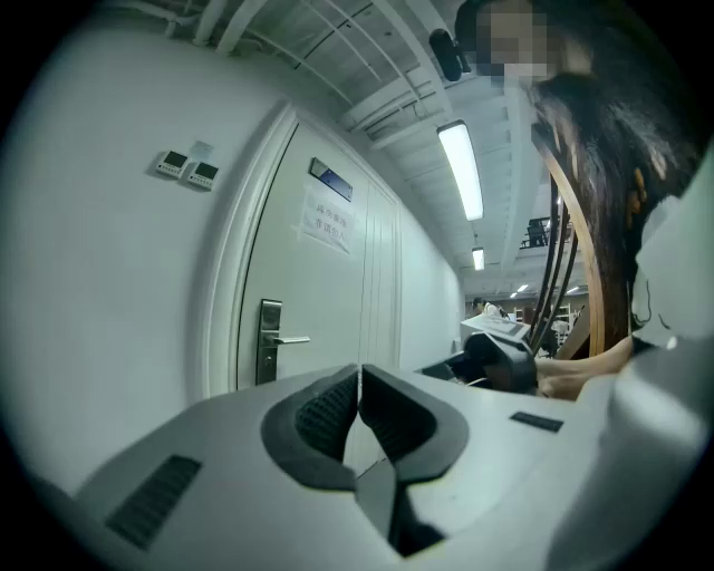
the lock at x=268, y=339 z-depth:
19 inches.
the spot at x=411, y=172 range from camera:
61 inches.
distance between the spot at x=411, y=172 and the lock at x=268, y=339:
76 inches.
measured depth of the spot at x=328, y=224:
29 inches.
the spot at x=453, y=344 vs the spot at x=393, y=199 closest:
The spot at x=393, y=199.
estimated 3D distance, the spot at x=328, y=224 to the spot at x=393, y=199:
32 inches.
